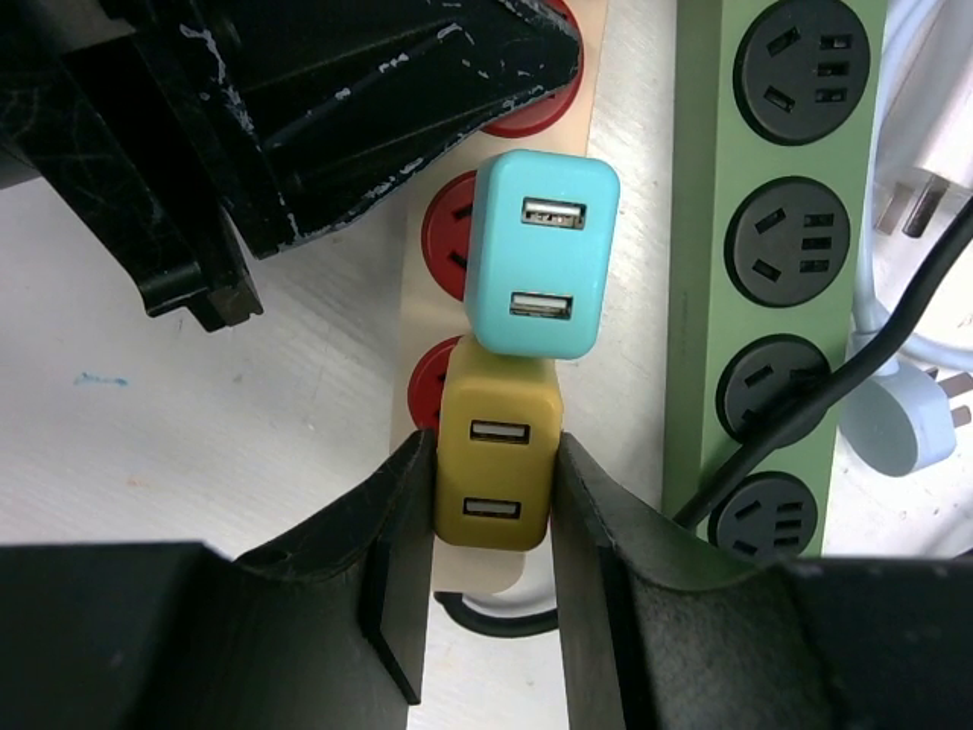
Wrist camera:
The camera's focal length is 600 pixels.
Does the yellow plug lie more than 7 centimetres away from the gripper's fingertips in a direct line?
No

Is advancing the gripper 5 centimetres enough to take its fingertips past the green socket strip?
No

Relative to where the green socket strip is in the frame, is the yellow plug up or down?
Down

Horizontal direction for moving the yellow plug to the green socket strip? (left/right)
Right

